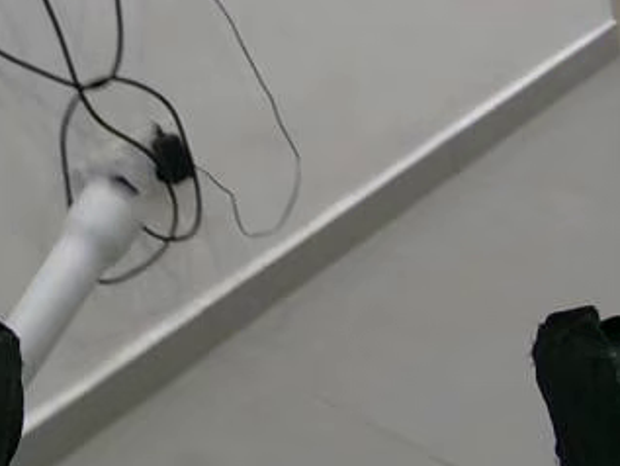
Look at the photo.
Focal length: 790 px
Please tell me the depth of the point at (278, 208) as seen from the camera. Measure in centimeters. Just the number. 110.9
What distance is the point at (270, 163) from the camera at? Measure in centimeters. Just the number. 108.2
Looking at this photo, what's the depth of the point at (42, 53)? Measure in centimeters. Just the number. 83.8
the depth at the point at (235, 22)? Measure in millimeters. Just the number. 994
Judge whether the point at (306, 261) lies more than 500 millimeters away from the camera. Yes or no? yes
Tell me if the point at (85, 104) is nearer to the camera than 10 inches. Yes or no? no
